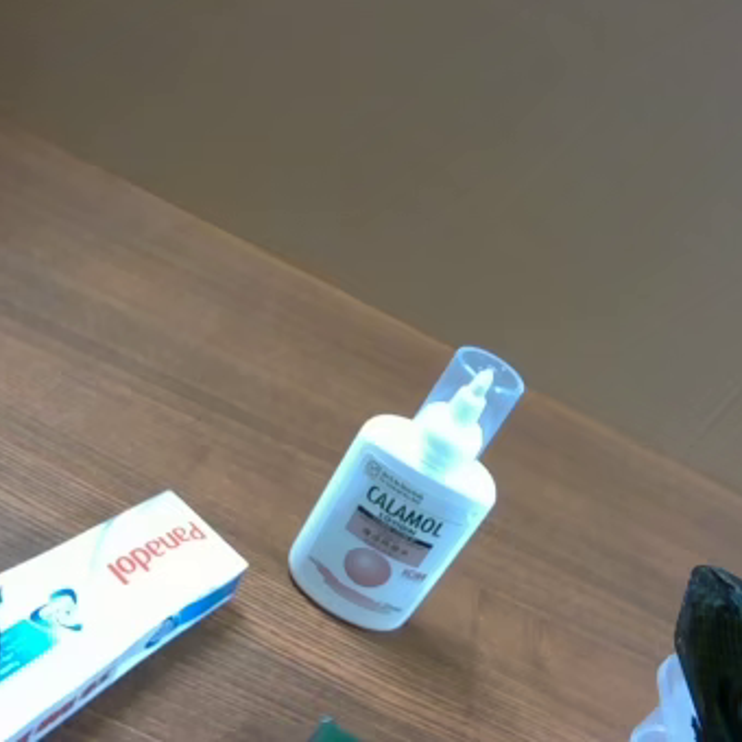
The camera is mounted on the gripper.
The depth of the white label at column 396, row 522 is 29 centimetres.
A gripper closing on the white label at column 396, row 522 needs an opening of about 5 centimetres.
